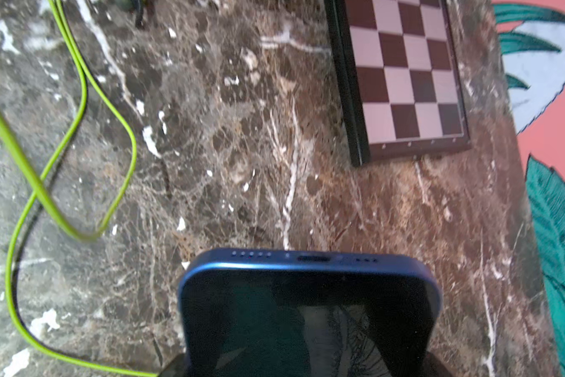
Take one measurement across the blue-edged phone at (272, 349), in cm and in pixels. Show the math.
True size ~ 6.6 cm
Edge pixels: (187, 349), (425, 349)
Size in pixels = 425 - 187 = 238 px
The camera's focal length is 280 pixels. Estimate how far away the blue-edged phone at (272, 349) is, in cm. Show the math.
Depth = focal length * true size / size in pixels = 280 * 6.6 / 238 = 7.8 cm
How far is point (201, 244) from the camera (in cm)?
20.5
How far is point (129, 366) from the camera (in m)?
0.181
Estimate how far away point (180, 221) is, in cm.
20.0
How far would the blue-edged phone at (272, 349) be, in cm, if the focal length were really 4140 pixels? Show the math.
Depth = focal length * true size / size in pixels = 4140 * 6.6 / 238 = 114.8 cm
